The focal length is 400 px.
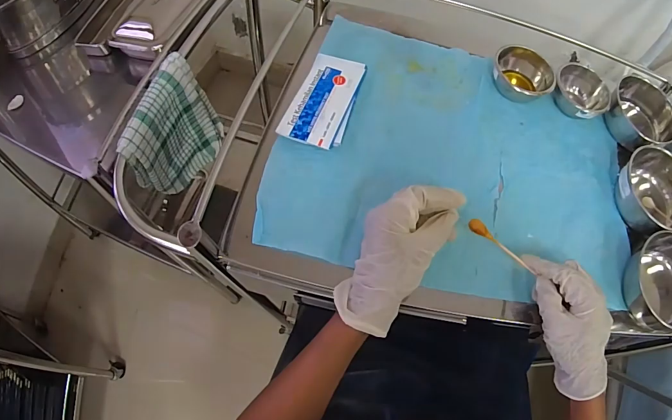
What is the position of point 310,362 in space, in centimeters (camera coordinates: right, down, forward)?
(-2.8, 13.1, 32.4)

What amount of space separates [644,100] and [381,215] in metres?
0.432

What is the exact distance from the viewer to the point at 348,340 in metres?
0.325

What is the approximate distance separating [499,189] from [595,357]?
21.3 centimetres

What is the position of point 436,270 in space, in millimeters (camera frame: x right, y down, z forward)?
(98, 61, 379)

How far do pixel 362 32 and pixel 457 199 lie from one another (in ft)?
0.942

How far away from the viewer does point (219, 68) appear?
1541mm

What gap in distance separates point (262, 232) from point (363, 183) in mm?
117

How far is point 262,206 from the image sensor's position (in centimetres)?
40.6

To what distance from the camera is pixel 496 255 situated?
1.252ft

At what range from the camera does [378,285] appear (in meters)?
0.321

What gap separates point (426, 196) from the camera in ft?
1.133

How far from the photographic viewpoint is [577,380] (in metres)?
0.301

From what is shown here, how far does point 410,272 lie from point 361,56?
298 millimetres

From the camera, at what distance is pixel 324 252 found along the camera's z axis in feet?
1.268

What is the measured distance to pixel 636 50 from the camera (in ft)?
2.270

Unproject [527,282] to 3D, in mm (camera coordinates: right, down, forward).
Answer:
(194, 79, 370)
